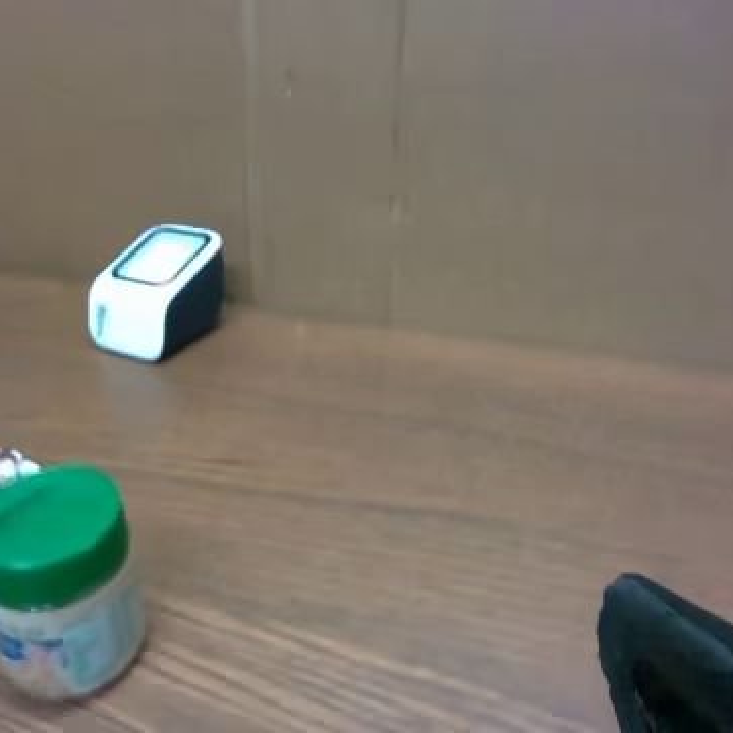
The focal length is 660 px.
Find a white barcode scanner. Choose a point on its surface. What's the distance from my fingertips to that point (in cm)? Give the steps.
Where the fingertips would meet: pixel (284, 606), depth: about 9.5 cm
White barcode scanner: pixel (157, 292), depth: about 56.9 cm
Forward = object depth - fingertip depth = 56.9 - 9.5 = 47.4 cm
Right of the fingertips: about -10.9 cm
Down from the fingertips: about -9.6 cm
Distance = sqrt(forward^2 + right^2 + down^2) = sqrt(47.4^2 + (-10.9)^2 + (-9.6)^2) = 49.6 cm
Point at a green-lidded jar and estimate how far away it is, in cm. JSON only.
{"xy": [49, 542], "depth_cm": 26.6}
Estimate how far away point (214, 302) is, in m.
0.636
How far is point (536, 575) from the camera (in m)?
0.354
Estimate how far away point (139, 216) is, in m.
0.716
